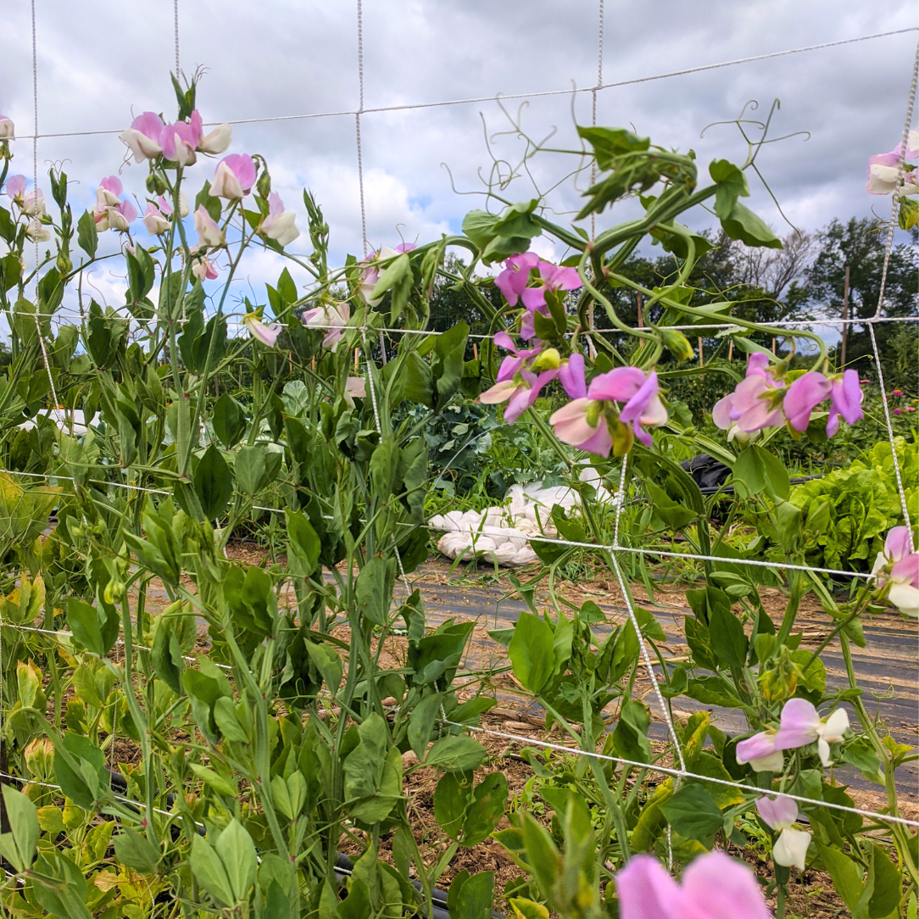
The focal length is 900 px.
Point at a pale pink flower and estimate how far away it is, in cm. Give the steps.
Location: (810, 728)
Opposite edges: (779, 724), (844, 732)
Size in pixels = sqrt((844 - 779)^2 + (732 - 724)^2) = 65 px
Physical size ≈ 2.7 cm
Distance = focal length * physical size / size in pixels = 900 * 2.7 / 65 = 37.4 cm
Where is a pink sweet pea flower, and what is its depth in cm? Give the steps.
Location: (750, 402)
Opposite edges: (729, 440), (768, 359)
Size in pixels = sqrt((768 - 729)^2 + (440 - 359)^2) = 90 px
Physical size ≈ 3.7 cm
Distance = focal length * physical size / size in pixels = 900 * 3.7 / 90 = 37.0 cm
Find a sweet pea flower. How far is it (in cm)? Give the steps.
Location: (594, 405)
Opposite edges: (548, 419), (659, 396)
Size in pixels = sqrt((659 - 548)^2 + (419 - 396)^2) = 113 px
Physical size ≈ 4.1 cm
Distance = focal length * physical size / size in pixels = 900 * 4.1 / 113 = 32.7 cm
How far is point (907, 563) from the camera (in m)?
0.380
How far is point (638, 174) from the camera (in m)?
0.311
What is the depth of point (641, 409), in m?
0.313
